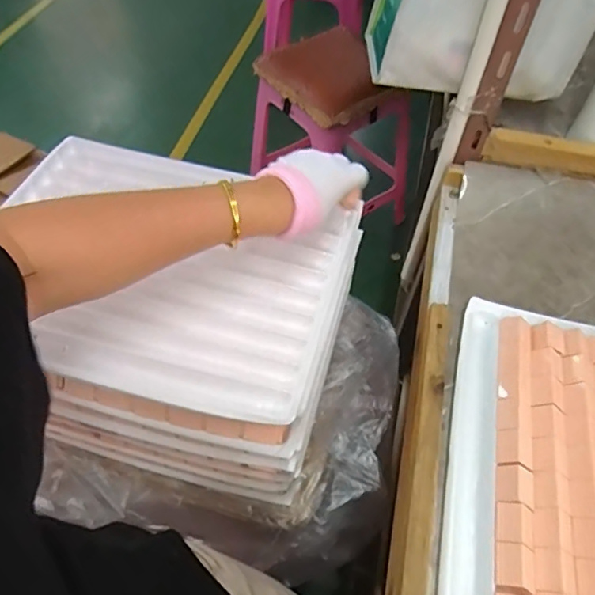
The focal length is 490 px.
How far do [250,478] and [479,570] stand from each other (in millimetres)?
260

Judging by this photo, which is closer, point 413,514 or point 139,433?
point 413,514

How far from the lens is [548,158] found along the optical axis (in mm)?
619

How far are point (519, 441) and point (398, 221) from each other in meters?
1.02

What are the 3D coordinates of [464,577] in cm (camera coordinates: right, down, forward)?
(12.9, 21.7, 38.3)

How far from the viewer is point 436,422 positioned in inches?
17.28

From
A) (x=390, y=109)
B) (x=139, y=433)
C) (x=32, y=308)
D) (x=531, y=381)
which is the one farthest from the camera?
(x=390, y=109)

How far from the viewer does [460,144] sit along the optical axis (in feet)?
2.08

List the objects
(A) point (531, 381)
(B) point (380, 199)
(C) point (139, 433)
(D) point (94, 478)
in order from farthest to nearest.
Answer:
(B) point (380, 199) → (D) point (94, 478) → (C) point (139, 433) → (A) point (531, 381)

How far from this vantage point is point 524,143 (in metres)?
0.62

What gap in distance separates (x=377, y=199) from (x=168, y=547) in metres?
1.12

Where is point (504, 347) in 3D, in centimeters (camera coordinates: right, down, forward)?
(20.4, 5.0, 48.8)

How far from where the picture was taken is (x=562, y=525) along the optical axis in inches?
15.81

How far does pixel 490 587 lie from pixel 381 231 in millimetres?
1128

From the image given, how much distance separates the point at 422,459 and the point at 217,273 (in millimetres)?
269

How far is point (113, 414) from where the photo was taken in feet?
1.62

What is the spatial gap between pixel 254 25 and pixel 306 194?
2.01m

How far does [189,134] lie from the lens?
1800 millimetres

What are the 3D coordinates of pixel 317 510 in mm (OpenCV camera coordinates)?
(25, 260, 603)

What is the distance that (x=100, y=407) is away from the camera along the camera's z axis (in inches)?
19.40

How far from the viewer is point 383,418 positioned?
625 millimetres

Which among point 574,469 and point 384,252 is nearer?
point 574,469

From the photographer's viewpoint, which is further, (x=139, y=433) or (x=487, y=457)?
(x=139, y=433)
